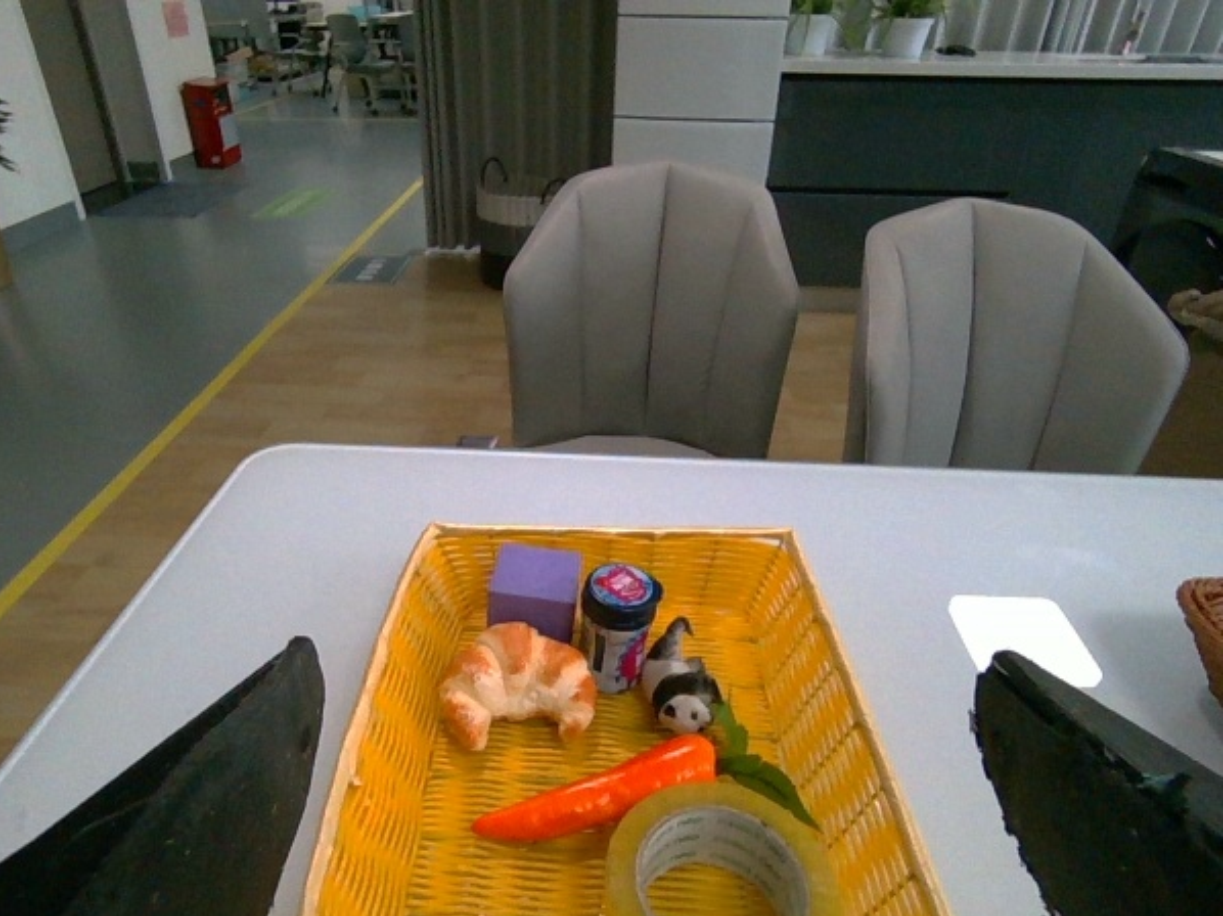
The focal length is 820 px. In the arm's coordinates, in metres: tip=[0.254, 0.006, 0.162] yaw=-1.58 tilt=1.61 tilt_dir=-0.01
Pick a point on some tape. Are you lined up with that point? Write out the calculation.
Tape: pixel (725, 827)
Going straight down, the gripper lands: below the image
Offset right in the image ≈ 0.078 m
Offset up in the image ≈ 0.204 m
Image right, in the arm's axes = (cos(yaw), sin(yaw)) = (cos(-1.58), sin(-1.58)) = (-0.009, -1.000)
Image up, in the arm's axes = (-sin(yaw), cos(yaw)) = (1.000, -0.009)
Move = offset right * image right + offset up * image up = 0.078 * (-0.009, -1.000) + 0.204 * (1.000, -0.009) = (0.203, -0.080) m
Target = tip + move = (0.254, 0.006) + (0.203, -0.080) = (0.457, -0.074) m
Distance to move = sqrt(0.203^2 + (-0.080)^2) = 0.218 m
Lined up (within 0.02 m)? 0.218 >= 0.02, so no
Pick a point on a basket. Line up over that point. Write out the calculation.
Basket: pixel (412, 900)
Going straight down, the gripper lands: below the image
Offset right in the image ≈ -0.078 m
Offset up in the image ≈ 0.184 m
Image right, in the arm's axes = (cos(yaw), sin(yaw)) = (cos(-1.58), sin(-1.58)) = (-0.009, -1.000)
Image up, in the arm's axes = (-sin(yaw), cos(yaw)) = (1.000, -0.009)
Move = offset right * image right + offset up * image up = -0.078 * (-0.009, -1.000) + 0.184 * (1.000, -0.009) = (0.185, 0.076) m
Target = tip + move = (0.254, 0.006) + (0.185, 0.076) = (0.439, 0.082) m
Distance to move = sqrt(0.185^2 + 0.076^2) = 0.200 m
Lined up before moving (within 0.02 m)? 0.200 >= 0.02, so no
